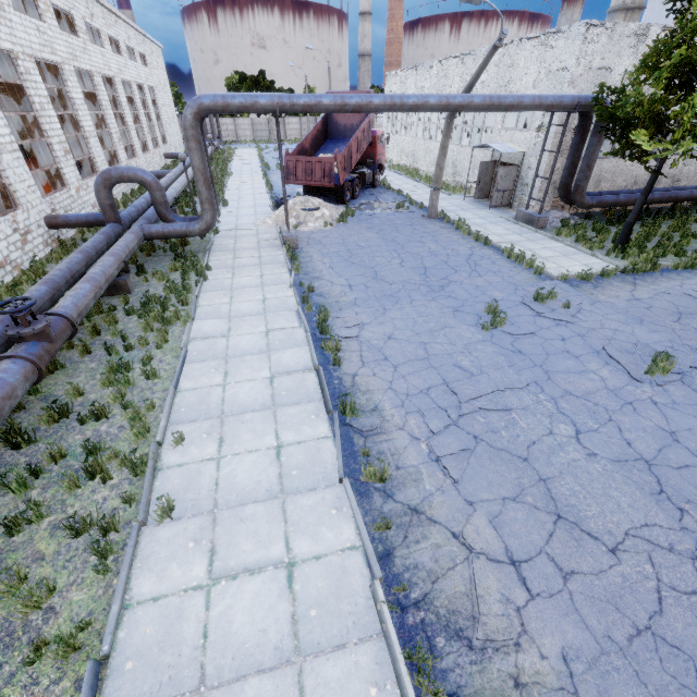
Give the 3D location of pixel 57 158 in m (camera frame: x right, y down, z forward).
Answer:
(-13.71, -8.95, 16.41)

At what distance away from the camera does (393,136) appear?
3616 centimetres

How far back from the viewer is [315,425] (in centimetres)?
660

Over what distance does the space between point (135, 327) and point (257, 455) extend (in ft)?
20.0

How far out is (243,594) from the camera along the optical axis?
14.1 feet

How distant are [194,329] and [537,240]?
586 inches

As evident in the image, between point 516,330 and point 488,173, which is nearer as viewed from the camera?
point 516,330

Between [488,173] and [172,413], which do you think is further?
[488,173]

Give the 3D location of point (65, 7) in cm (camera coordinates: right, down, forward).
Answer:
(-1564, -1889, 1928)

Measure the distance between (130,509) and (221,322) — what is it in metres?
5.50

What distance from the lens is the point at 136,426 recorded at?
6.16 m

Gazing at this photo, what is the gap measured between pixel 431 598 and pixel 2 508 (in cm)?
634

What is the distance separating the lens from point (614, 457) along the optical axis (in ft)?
19.5

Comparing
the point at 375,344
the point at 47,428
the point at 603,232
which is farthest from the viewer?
the point at 603,232

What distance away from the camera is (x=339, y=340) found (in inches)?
350

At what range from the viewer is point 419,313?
33.5 ft

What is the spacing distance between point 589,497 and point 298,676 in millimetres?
4705

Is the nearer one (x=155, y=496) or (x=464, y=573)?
(x=464, y=573)

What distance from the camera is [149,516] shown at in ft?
16.8

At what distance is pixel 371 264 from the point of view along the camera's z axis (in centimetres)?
1344

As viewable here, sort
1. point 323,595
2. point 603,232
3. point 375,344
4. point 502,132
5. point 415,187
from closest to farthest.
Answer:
point 323,595 < point 375,344 < point 603,232 < point 502,132 < point 415,187

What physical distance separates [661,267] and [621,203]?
6.83 metres

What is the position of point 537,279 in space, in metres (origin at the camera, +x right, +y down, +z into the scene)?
(6.60, -2.42, 12.17)
